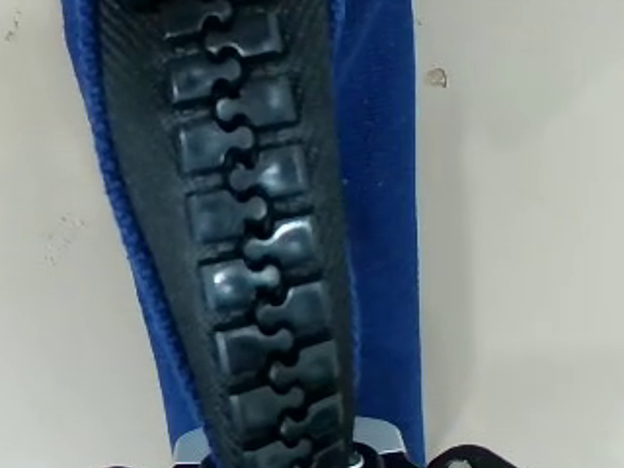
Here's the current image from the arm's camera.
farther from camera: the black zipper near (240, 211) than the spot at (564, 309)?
Nope.

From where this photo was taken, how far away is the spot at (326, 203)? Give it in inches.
3 inches, roughly.

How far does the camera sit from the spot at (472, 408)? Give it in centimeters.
The camera is 21 centimeters from the spot at (472, 408).

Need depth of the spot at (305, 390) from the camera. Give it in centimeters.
About 9 centimeters from the camera.

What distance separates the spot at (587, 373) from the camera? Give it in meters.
Roughly 0.21 meters from the viewpoint.

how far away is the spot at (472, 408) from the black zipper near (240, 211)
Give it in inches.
About 6 inches.

